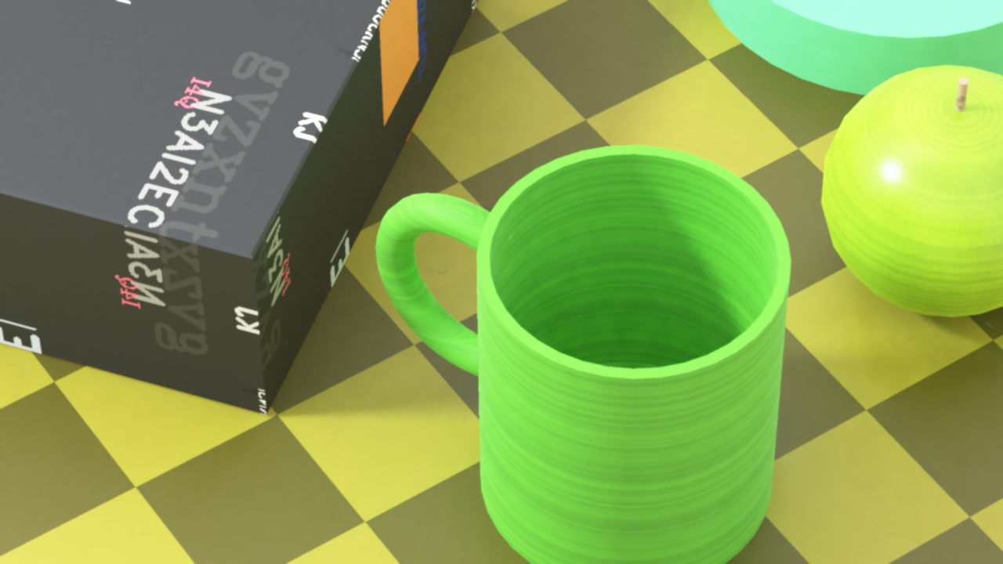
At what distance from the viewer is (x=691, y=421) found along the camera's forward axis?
831 mm

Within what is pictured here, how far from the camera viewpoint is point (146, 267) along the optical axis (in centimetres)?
88.7

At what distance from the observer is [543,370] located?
0.824 metres

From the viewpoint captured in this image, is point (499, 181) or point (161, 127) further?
point (499, 181)

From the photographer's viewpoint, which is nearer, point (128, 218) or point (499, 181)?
point (128, 218)

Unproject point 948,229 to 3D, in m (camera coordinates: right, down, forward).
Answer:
(0.115, -0.013, 0.895)

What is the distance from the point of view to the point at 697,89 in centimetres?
99.6

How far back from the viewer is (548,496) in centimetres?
85.8

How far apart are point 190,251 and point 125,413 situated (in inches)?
2.45

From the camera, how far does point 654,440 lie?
2.733ft

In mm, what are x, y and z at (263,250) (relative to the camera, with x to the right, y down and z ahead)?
(-60, -8, 877)

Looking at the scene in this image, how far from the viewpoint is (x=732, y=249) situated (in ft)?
2.863

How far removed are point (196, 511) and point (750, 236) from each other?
6.30 inches

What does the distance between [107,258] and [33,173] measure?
29mm

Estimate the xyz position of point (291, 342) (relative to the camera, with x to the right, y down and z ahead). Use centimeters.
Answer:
(-5.5, 1.6, 92.2)

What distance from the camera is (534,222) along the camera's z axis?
0.868 meters

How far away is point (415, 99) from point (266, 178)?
102mm

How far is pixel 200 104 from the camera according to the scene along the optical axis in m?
0.905

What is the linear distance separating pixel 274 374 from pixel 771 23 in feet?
0.606

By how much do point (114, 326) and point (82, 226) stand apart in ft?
0.121
